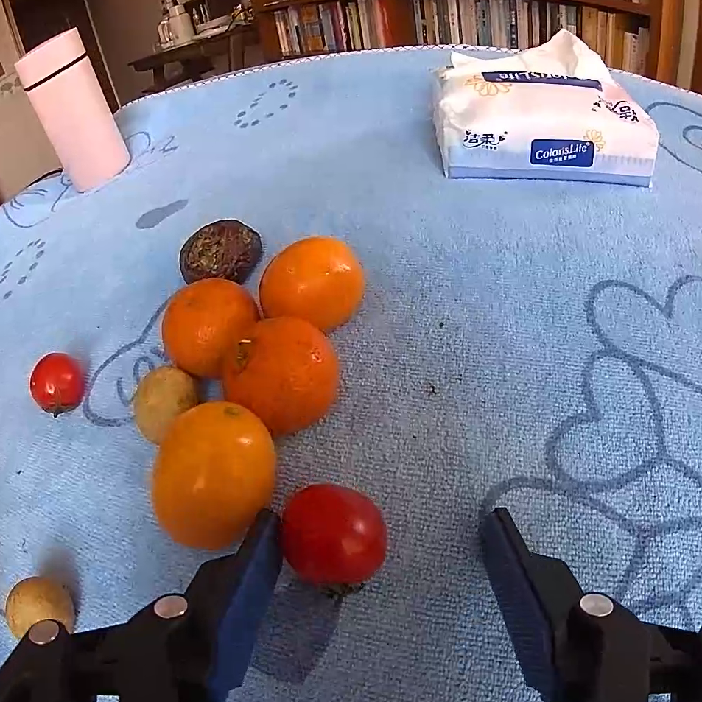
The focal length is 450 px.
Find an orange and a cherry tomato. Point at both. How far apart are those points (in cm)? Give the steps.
Orange: pixel (214, 459), depth ≈ 11.1 cm
Cherry tomato: pixel (333, 529), depth ≈ 10.7 cm
Gap in the image plane ≈ 3.5 cm
Depth gap = 11.1 − 10.7 = 0.4 cm
Distance = √(gap in the image plane² + depth gap²) = √(3.5² + 0.4²) = 3.5 cm
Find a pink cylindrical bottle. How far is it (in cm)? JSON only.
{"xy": [59, 80], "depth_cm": 22.8}
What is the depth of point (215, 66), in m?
2.19
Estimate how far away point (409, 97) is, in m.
0.29
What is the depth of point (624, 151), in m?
0.19
